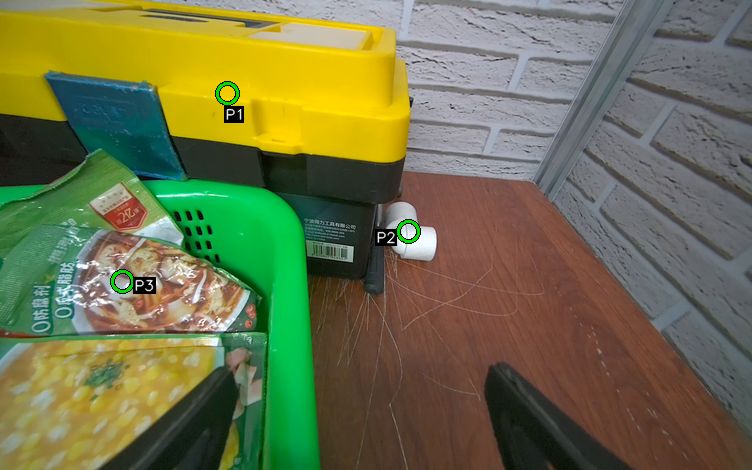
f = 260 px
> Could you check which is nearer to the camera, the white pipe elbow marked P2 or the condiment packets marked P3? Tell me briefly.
Should be the condiment packets.
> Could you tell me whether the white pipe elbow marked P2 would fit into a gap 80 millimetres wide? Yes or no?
yes
